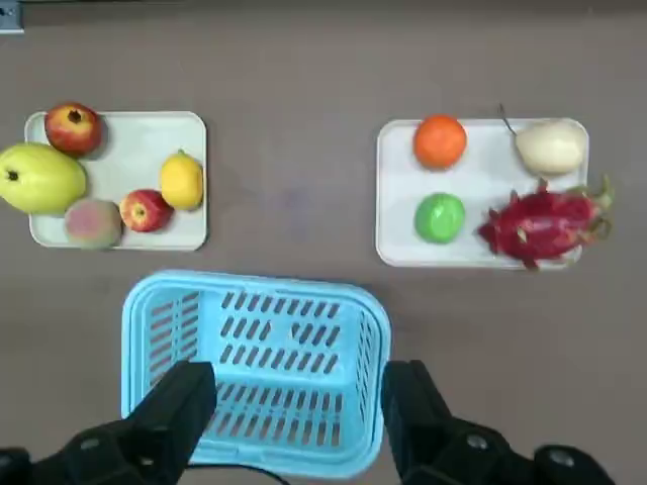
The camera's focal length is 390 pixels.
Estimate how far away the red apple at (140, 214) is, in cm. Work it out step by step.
True size ≈ 6.8 cm
Edges: (126, 226), (162, 197)
Size in pixels = √((162 - 126)² + (226 - 197)²) = 46 px
Distance from the camera = focal length × true size / size in pixels = 390 × 6.8 / 46 = 57.7 cm
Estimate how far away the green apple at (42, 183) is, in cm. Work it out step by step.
True size ≈ 10.3 cm
Edges: (42, 144), (42, 213)
Size in pixels = 213 - 144 = 69 px
Distance from the camera = focal length × true size / size in pixels = 390 × 10.3 / 69 = 58.2 cm
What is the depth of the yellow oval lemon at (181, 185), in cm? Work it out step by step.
True size ≈ 8.9 cm
Edges: (181, 151), (181, 209)
Size in pixels = 209 - 151 = 58 px
Distance from the camera = focal length × true size / size in pixels = 390 × 8.9 / 58 = 59.8 cm
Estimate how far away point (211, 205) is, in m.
0.628
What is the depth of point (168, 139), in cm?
62.3
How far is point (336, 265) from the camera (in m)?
0.620
